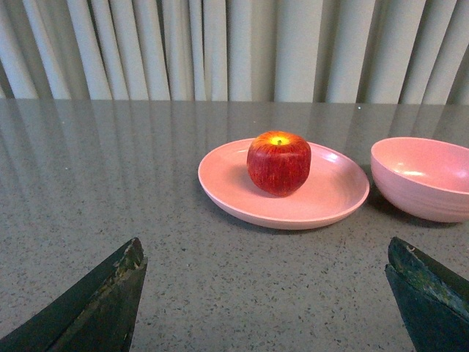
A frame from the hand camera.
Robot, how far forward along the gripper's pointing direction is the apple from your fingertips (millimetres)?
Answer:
194 mm
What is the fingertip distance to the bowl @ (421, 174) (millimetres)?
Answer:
354 mm
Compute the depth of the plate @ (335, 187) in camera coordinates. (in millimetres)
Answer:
351 mm
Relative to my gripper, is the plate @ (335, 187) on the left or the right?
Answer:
right
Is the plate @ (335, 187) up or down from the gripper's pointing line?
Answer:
down
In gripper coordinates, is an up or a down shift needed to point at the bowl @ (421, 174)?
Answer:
down
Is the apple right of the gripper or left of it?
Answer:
right
